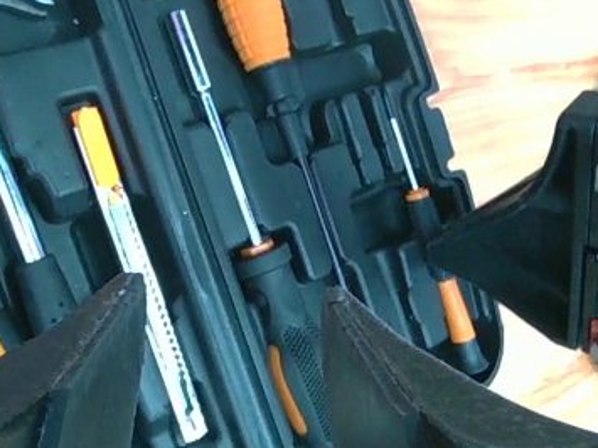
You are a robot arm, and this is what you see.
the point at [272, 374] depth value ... 26.7 centimetres
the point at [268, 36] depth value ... 27.4 centimetres
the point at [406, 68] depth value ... 32.8 centimetres
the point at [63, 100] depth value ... 22.5 centimetres
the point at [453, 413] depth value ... 8.0 centimetres
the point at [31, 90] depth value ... 21.8 centimetres
